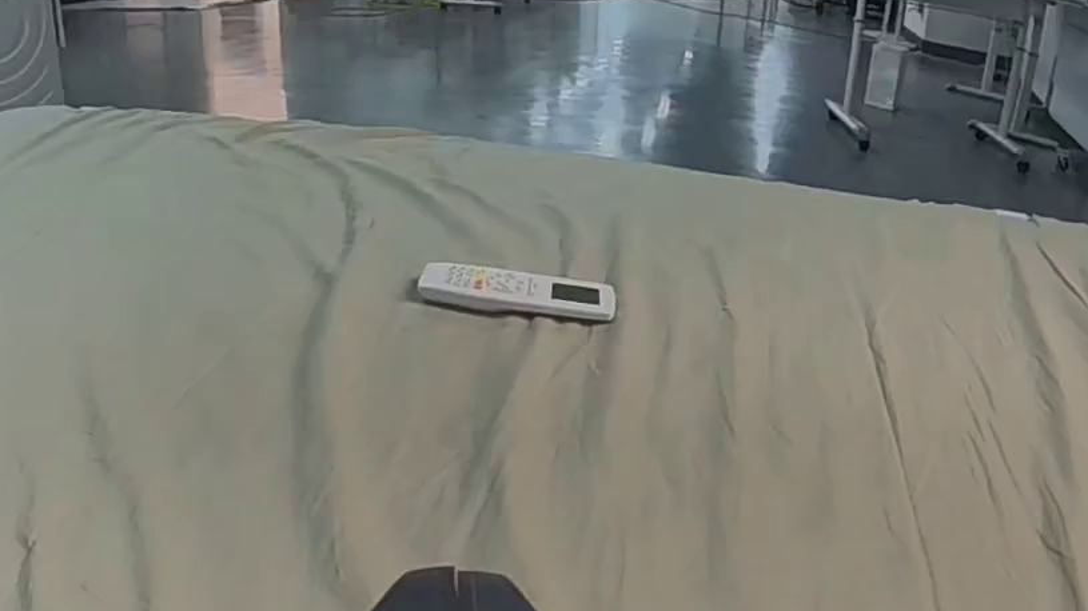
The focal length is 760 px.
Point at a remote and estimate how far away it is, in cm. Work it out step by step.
Pixel: (506, 292)
Edges: (418, 281), (614, 306)
Size in the image = sqrt((614 - 418)^2 + (306 - 281)^2) = 198 px
Real size ≈ 15.8 cm
Distance = focal length * real size / size in the image = 760 * 15.8 / 198 = 60.6 cm
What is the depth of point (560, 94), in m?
3.367
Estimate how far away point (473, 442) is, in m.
0.451
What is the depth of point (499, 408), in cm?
47.9
